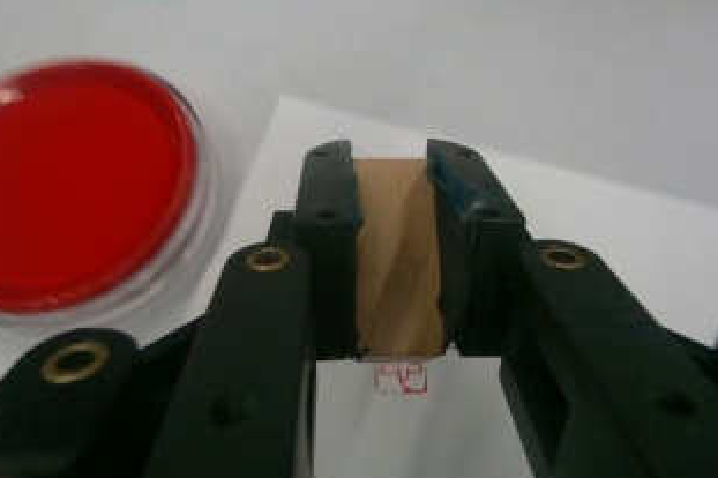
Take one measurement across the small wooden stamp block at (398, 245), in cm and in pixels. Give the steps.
Real span ≈ 3.9 cm
Edges: (398, 159), (400, 358)
Span in pixels = √((400 − 398)² + (358 − 159)²) = 199 px
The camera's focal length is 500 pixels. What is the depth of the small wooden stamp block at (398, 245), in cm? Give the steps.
Depth = focal length × real span / span in pixels = 500 × 3.9 / 199 = 9.8 cm
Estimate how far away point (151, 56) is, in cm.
16.8
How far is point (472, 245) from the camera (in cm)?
8.3
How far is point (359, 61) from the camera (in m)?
0.166
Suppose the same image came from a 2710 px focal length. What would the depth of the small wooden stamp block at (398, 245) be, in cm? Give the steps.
Depth = focal length × real span / span in pixels = 2710 × 3.9 / 199 = 53.1 cm
